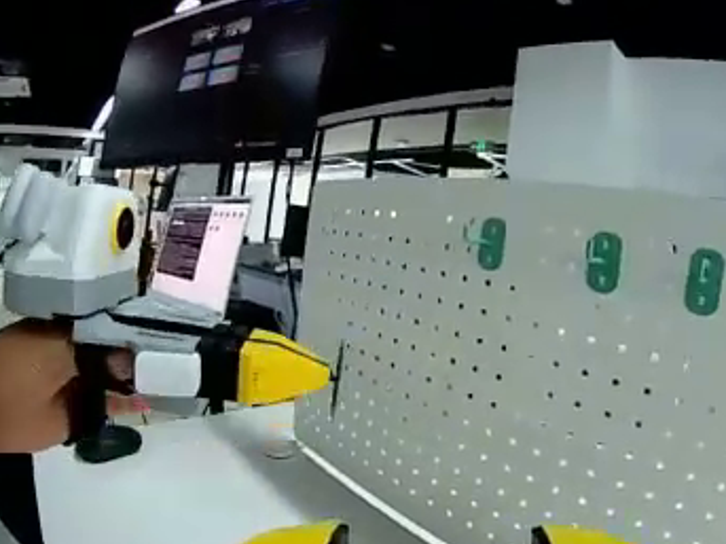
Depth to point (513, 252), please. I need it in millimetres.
roughly 355 millimetres
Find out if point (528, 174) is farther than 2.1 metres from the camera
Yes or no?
yes
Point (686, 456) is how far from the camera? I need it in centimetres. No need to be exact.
roughly 23 centimetres
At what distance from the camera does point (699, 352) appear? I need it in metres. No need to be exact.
roughly 0.23 metres
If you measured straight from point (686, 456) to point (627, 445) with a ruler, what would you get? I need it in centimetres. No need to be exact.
roughly 5 centimetres
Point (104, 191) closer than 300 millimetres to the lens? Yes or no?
yes
